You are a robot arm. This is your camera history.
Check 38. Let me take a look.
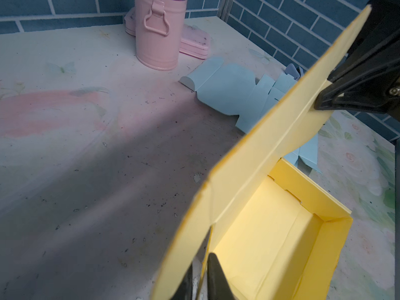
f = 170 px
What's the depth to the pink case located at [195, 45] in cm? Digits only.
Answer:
42.9
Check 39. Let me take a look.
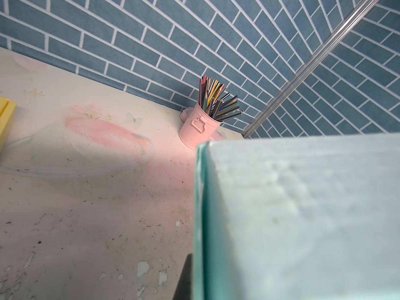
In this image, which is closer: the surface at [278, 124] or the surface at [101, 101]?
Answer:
surface at [101, 101]
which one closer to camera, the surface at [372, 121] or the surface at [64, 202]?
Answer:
surface at [64, 202]
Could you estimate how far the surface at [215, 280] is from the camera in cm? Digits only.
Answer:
6.2
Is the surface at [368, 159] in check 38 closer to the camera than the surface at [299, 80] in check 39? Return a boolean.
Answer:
true
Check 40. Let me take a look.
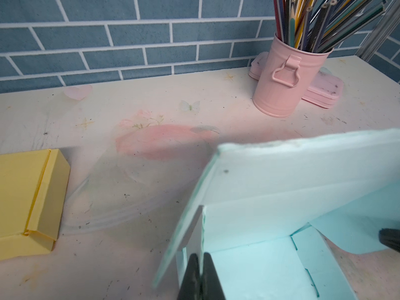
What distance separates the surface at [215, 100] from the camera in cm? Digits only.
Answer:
37.7
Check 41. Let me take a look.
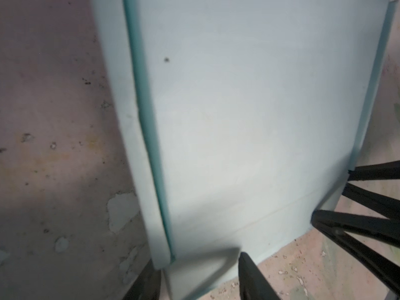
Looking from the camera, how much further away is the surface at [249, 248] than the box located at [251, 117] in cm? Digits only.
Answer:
2.4
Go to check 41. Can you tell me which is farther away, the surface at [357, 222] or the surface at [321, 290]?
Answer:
surface at [321, 290]
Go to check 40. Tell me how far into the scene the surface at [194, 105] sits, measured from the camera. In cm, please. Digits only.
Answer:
36.2
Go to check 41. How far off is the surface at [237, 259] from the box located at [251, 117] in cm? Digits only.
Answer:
7.2
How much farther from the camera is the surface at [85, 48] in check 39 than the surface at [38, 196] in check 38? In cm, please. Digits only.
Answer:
27.3
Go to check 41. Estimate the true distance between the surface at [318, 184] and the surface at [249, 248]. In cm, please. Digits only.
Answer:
6.3
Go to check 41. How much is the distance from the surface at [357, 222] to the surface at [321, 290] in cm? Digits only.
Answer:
11.3
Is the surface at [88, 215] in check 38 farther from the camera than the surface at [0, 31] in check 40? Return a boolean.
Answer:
false
